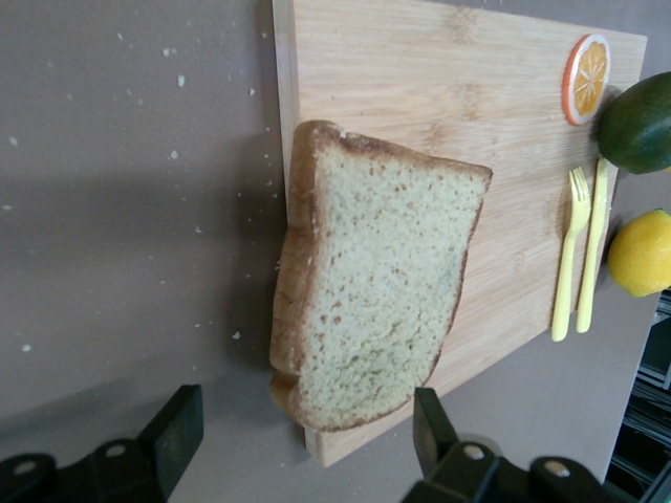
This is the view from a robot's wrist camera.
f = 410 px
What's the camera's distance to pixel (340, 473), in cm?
Close to 26.3 centimetres.

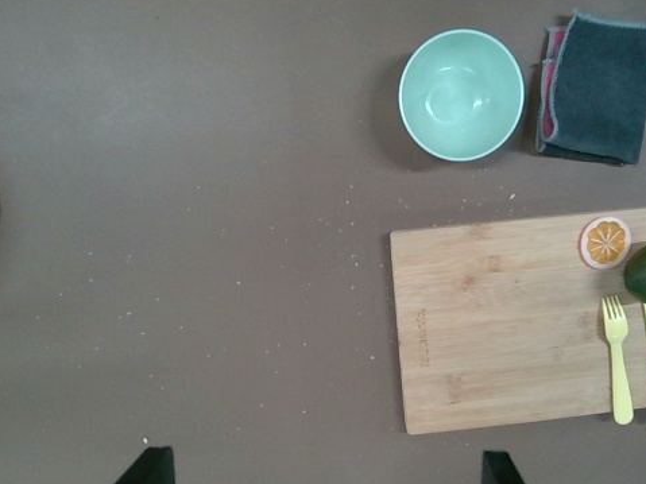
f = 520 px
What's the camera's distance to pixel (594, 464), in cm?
Close to 60.3 centimetres.

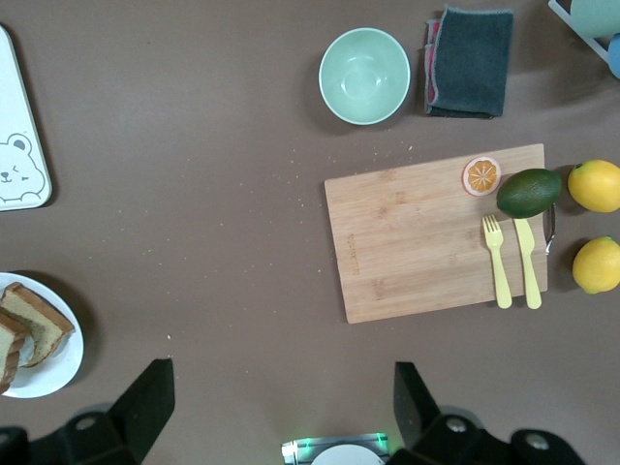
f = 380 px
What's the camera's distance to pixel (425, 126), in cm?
Close to 56.0 centimetres.

